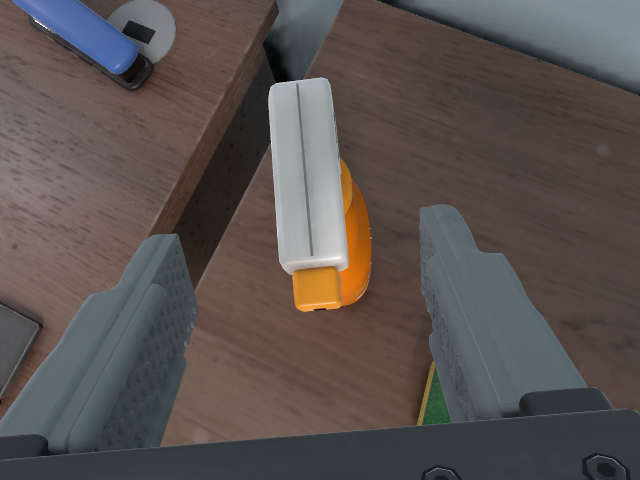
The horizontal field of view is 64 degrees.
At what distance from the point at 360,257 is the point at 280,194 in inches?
5.04

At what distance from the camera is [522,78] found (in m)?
0.421

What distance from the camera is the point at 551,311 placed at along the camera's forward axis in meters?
0.383

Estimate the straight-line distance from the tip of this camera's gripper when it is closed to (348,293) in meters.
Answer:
0.170

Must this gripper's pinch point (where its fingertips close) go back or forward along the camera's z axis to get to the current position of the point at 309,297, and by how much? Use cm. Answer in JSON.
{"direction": "forward", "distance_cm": 2.3}

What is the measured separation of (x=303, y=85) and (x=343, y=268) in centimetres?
7.1

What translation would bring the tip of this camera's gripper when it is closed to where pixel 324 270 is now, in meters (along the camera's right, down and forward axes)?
(0.006, 0.004, 0.025)

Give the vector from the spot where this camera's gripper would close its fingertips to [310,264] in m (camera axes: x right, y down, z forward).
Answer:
(0.002, 0.002, 0.025)

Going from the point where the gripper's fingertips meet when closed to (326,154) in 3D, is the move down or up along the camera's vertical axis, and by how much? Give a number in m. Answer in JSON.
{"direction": "up", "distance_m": 0.037}

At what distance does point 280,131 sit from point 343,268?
0.055 m

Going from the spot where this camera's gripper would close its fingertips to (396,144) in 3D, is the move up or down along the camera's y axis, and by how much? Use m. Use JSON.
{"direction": "up", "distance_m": 0.084}

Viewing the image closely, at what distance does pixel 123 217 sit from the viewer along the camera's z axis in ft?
1.572

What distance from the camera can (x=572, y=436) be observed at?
61 millimetres

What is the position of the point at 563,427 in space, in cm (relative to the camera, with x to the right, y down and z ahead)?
(2.9, 2.3, 6.2)

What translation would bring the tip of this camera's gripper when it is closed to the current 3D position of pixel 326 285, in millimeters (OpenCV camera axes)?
(7, 9, 24)

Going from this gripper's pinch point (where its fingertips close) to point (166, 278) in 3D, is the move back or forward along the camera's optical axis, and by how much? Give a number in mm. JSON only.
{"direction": "back", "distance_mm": 19}

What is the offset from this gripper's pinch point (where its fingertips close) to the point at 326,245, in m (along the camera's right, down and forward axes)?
(0.007, -0.005, 0.024)

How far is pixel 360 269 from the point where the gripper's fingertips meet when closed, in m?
0.157

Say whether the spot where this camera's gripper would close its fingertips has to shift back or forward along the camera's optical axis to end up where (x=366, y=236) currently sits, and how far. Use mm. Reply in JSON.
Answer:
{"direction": "forward", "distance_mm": 159}

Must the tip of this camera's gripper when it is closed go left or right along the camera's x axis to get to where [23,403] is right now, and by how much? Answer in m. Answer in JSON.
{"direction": "left", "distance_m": 0.047}
